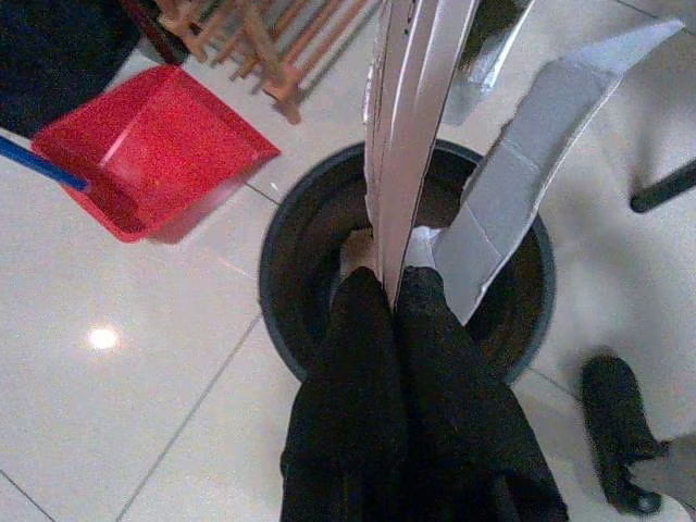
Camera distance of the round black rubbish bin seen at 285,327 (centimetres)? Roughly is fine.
41cm
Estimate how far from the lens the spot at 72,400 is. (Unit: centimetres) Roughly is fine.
65cm
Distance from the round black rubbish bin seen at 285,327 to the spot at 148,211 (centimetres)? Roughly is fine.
39cm
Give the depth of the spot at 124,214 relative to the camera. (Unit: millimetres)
646mm
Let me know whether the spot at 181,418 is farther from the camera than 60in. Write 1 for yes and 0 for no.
0
